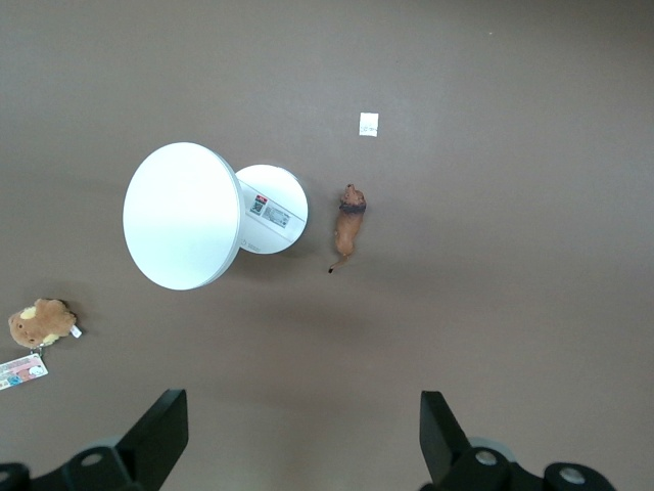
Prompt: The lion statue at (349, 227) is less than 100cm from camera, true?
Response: yes

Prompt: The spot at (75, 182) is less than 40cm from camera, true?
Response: no

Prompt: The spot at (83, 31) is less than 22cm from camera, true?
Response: no

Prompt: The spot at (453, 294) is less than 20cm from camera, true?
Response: no

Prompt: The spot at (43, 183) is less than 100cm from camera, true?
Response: yes

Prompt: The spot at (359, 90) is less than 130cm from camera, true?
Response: yes

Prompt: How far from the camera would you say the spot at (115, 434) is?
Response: 62.2cm

